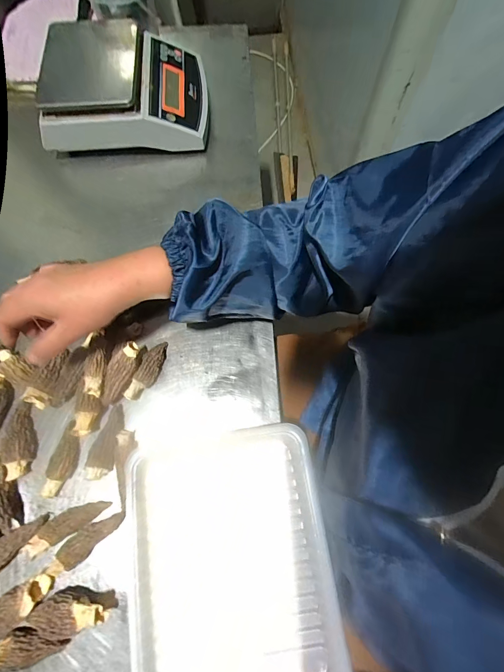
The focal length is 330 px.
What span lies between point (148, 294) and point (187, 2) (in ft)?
4.902

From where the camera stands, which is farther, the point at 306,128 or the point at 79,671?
the point at 306,128

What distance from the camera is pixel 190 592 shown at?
355mm

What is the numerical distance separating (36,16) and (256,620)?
1.044 metres

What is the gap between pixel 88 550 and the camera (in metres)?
0.346

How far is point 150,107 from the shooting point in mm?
488

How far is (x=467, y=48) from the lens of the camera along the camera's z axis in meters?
0.635

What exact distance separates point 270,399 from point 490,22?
2.574 ft

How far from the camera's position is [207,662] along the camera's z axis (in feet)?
1.085

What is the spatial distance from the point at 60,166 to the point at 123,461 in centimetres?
48.6

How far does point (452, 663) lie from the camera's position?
0.176 metres

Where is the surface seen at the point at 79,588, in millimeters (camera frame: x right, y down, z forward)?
(-185, 270, 352)

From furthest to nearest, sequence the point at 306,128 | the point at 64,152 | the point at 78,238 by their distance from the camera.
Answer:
the point at 306,128
the point at 78,238
the point at 64,152

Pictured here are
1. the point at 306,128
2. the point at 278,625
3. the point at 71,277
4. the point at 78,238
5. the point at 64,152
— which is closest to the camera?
the point at 71,277

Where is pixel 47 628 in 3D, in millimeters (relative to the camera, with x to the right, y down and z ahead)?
(-201, 289, 325)

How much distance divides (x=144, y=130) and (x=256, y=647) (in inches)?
26.14

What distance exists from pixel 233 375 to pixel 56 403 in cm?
22.2

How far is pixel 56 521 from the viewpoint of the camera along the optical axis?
357 millimetres

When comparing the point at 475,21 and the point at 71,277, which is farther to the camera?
the point at 475,21

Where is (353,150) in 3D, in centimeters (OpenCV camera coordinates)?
(36.3, -66.1, 117.5)

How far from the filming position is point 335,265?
0.971ft

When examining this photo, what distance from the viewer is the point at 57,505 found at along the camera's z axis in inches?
14.83

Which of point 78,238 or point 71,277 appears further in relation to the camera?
point 78,238
